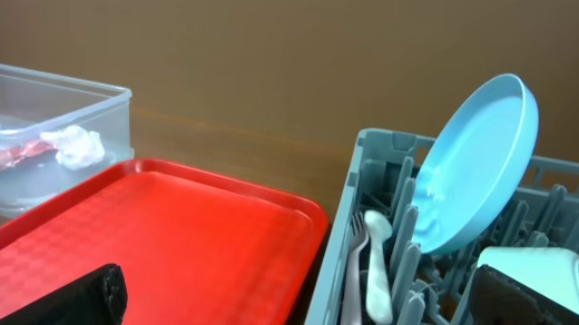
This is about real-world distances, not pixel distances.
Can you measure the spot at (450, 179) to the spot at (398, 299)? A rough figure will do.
165 mm
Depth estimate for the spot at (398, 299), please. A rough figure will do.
290 mm
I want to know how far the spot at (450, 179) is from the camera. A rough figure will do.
394 mm
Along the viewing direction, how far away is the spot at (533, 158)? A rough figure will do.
415 mm
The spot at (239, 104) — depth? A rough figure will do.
660 mm
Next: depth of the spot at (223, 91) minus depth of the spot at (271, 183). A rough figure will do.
149 mm
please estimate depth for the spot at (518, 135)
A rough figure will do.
250 mm
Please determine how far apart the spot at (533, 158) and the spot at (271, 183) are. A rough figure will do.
330 mm
